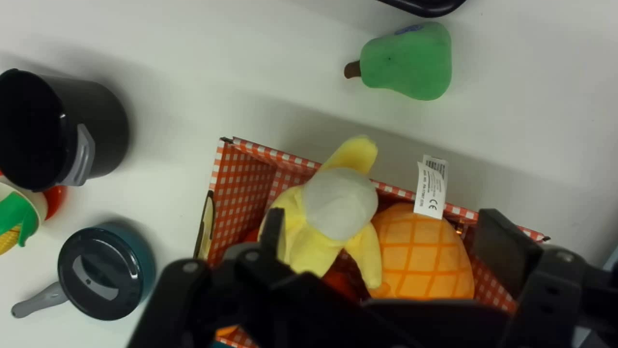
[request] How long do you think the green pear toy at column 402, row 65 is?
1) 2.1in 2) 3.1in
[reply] 2) 3.1in
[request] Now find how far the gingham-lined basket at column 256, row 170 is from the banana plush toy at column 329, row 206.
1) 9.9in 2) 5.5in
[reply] 2) 5.5in
